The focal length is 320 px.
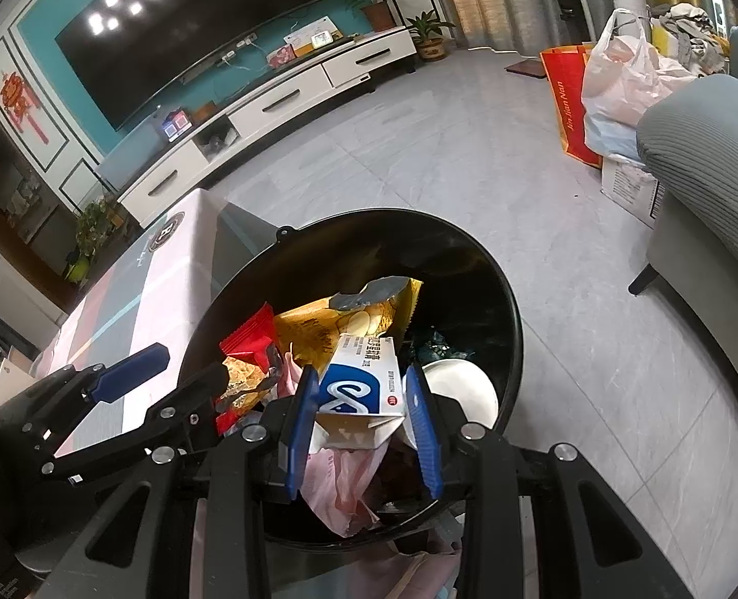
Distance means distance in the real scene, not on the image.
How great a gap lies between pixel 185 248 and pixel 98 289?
318mm

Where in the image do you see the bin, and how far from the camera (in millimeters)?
[493, 289], 163 millimeters

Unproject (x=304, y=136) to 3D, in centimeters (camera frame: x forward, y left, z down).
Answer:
(154.1, 35.2, -89.5)

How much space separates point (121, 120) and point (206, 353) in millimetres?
2092

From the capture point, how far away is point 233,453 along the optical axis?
0.07 metres

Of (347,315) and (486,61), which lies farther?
(486,61)

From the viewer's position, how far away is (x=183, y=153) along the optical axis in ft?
4.65

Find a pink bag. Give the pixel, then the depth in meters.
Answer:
(345, 483), 0.115 meters

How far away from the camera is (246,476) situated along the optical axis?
59 mm

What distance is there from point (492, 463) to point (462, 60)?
229.2cm

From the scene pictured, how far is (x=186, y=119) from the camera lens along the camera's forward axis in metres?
1.36

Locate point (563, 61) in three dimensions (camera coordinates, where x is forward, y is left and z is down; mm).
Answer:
(521, -514, -621)

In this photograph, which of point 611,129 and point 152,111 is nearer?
point 611,129

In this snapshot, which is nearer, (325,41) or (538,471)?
(538,471)

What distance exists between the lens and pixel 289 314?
0.24 m

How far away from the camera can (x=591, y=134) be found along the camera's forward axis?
0.54m

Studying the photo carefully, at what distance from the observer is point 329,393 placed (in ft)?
0.45

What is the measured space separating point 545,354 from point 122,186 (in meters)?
2.21

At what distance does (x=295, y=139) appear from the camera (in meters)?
1.56
